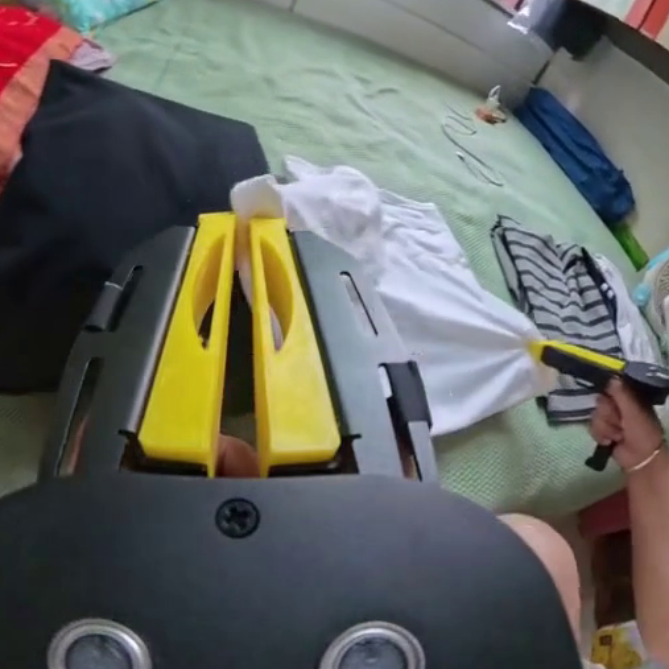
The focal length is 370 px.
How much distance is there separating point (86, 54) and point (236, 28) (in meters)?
0.67

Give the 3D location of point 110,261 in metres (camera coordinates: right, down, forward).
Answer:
(-0.183, -0.053, 0.263)

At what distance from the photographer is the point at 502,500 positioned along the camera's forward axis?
20.43 inches

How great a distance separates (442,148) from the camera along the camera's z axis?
3.354ft

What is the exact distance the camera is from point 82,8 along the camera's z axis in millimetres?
440

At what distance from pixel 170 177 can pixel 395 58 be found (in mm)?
1618

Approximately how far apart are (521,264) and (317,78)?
2.467 feet

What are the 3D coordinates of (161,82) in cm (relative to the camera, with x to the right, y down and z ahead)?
(-34.8, -51.9, 59.1)

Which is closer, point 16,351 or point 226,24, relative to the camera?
point 16,351

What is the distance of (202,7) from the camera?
895mm

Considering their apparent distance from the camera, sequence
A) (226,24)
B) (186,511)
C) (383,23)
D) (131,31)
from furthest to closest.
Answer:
(383,23) → (226,24) → (131,31) → (186,511)

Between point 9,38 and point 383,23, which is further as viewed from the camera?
point 383,23

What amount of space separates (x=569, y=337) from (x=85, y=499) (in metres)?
0.85

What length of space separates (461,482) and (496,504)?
8.2cm

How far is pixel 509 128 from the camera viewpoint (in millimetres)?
1580

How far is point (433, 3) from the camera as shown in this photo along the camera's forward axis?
1.33m

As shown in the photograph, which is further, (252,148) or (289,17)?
(289,17)

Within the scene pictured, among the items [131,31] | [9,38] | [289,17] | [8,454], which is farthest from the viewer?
[289,17]

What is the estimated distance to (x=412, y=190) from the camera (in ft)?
2.51

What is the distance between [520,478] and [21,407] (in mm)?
652

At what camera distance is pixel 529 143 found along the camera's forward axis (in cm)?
160.5

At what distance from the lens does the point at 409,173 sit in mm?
810

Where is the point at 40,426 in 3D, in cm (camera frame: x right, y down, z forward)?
(-26.5, 10.6, 27.9)
